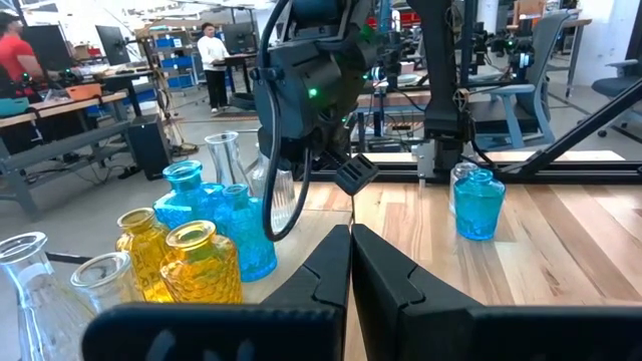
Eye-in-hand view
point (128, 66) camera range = 3.71 m.
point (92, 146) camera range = 3.58 m.
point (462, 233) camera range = 0.50 m.
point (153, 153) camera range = 3.34 m.
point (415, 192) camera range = 0.64 m.
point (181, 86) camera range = 5.29 m.
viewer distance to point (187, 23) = 4.44 m.
